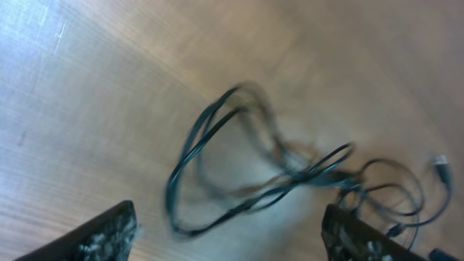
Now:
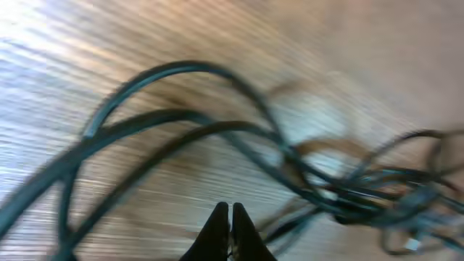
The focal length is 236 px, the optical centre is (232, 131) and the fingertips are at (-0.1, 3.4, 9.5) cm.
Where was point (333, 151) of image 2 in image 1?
[303, 152]
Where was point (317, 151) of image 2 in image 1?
[294, 149]
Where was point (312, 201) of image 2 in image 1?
[289, 173]
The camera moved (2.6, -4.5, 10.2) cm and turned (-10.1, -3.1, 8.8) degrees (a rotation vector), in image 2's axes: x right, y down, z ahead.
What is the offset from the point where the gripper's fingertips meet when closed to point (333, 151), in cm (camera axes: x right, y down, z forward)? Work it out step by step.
Same point in image 1: (303, 152)
Lens distortion: small
Without the rotation = (303, 152) rotated by (10.1, 3.1, -8.8) degrees = (317, 98)
Parallax in y = 98 - 151 = -53 px
Pixels from centre = 98 - 131 = -33 px
Depth = (focal length × move down - pixels from centre × move ahead) / parallax = (236 × (-4.5) - (-33) × 10.2) / (-53) = (-1062 - (-336.6)) / (-53) = -725.4 / (-53) = 13.7 cm
Right of the camera = (x - centre x) × depth / focal length = (333 - 232) × 13.7 / 236 = 5.9 cm
Down from the camera = (y - centre y) × depth / focal length = (151 - 131) × 13.7 / 236 = 1.2 cm
From the fingertips = (right, down, depth) - fingertips = (5.9, 1.2, 13.7) - (-0.1, 3.4, 9.5) = (6.0, -2.2, 4.2) cm
Would the fingertips close on that exact spot? no
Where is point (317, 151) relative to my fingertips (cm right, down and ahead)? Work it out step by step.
Same point in image 1: (294, 149)
Lens distortion: small
Without the rotation = (294, 149) rotated by (10.1, 3.1, -8.8) degrees = (307, 96)
Parallax in y = 96 - 151 = -55 px
Pixels from centre = 96 - 131 = -35 px
Depth = (focal length × move down - pixels from centre × move ahead) / parallax = (236 × (-4.5) - (-35) × 10.2) / (-55) = (-1062 - (-357)) / (-55) = -705 / (-55) = 12.8 cm
Right of the camera = (x - centre x) × depth / focal length = (317 - 232) × 12.8 / 236 = 4.6 cm
Down from the camera = (y - centre y) × depth / focal length = (151 - 131) × 12.8 / 236 = 1.1 cm
From the fingertips = (right, down, depth) - fingertips = (4.6, 1.1, 12.8) - (-0.1, 3.4, 9.5) = (4.7, -2.3, 3.3) cm
Would the fingertips close on that exact spot? no
